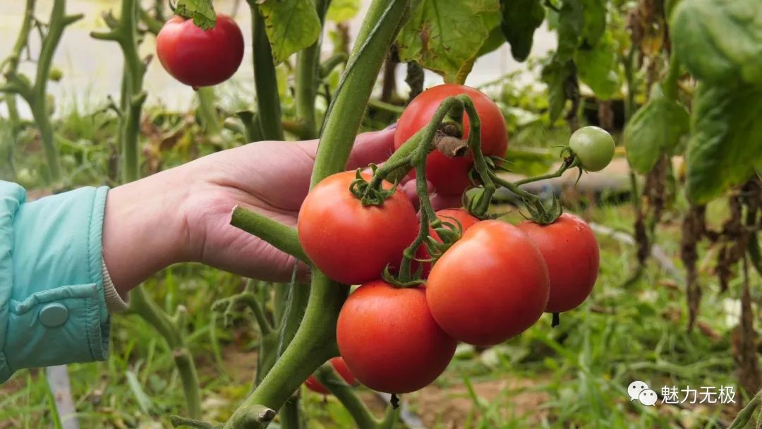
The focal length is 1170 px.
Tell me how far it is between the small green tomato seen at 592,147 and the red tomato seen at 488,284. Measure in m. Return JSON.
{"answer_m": 0.112}

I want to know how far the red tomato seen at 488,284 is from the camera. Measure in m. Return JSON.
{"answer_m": 0.604}

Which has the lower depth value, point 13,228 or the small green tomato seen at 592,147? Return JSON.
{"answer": "small green tomato seen at 592,147"}

